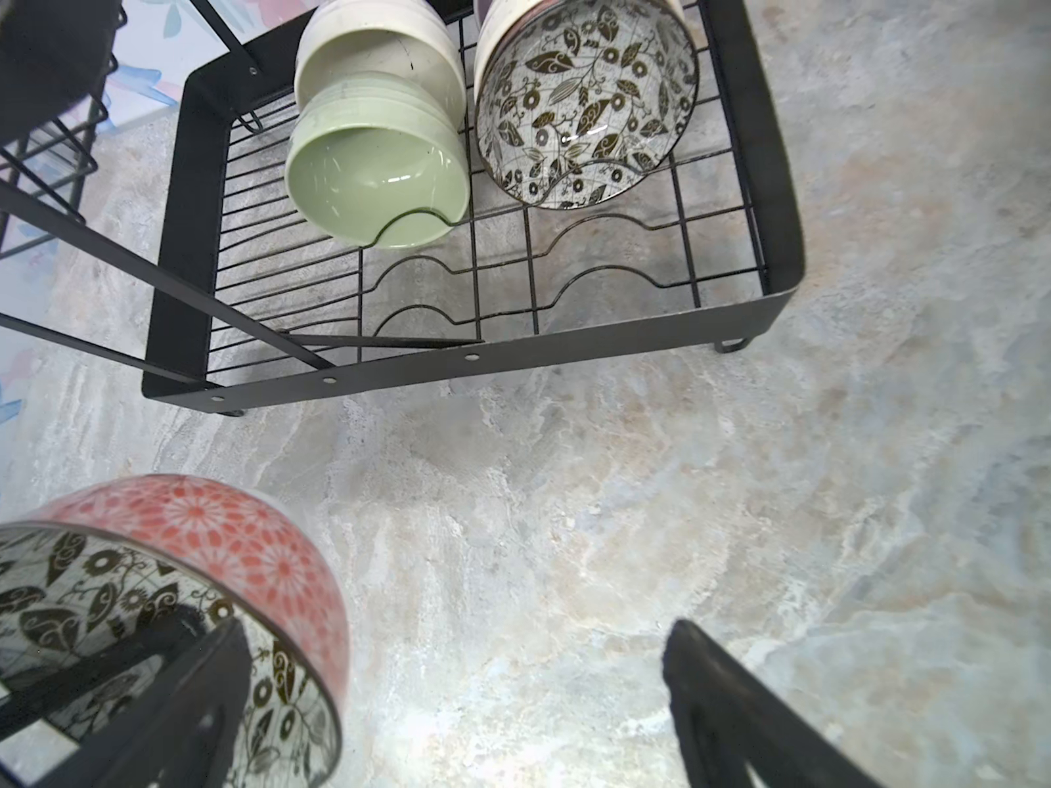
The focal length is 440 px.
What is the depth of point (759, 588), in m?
0.23
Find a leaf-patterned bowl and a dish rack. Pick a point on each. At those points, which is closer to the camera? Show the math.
Leaf-patterned bowl: pixel (592, 72), depth ≈ 26.8 cm
Dish rack: pixel (0, 116), depth ≈ 10.7 cm
Comparison: 10.7 < 26.8
Answer: dish rack
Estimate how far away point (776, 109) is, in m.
0.28
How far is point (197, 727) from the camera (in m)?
0.07
